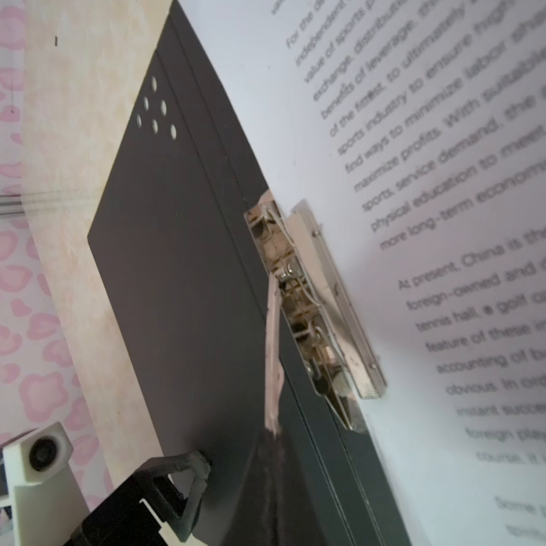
How much does the metal spine clip at [338, 357] measure along its longest side? 88 millimeters.
